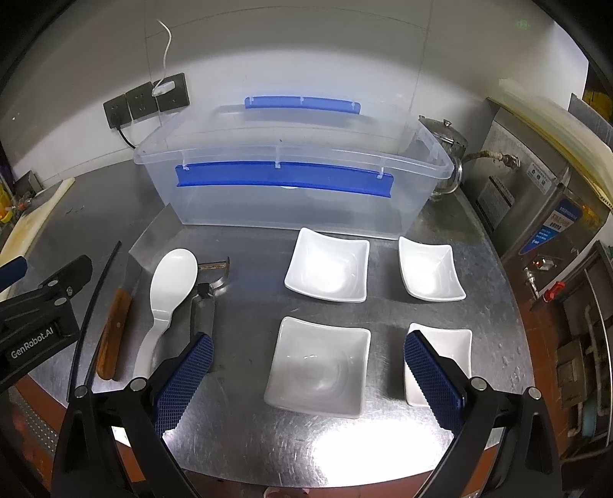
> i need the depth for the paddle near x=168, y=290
In this image, the depth of the paddle near x=168, y=290 is roughly 9.9 inches.
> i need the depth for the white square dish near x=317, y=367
In this image, the depth of the white square dish near x=317, y=367 is roughly 8.0 inches.
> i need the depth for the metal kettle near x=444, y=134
In this image, the depth of the metal kettle near x=444, y=134 is roughly 12.4 inches.
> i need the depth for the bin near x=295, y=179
In this image, the depth of the bin near x=295, y=179 is roughly 9.3 inches.
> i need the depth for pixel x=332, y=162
In this image, the depth of pixel x=332, y=162 is roughly 8.7 inches.
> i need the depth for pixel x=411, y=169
In this image, the depth of pixel x=411, y=169 is roughly 8.7 inches.
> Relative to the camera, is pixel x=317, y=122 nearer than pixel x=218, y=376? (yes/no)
no
